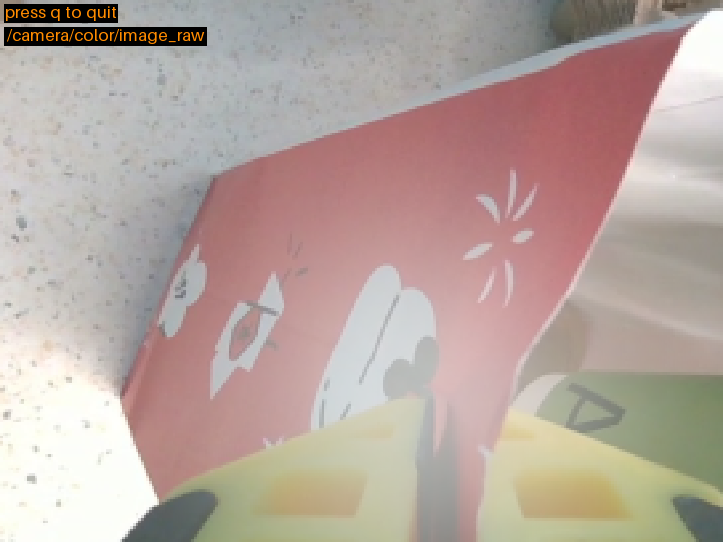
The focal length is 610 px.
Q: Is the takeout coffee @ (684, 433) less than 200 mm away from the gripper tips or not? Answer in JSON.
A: {"estimate": true}
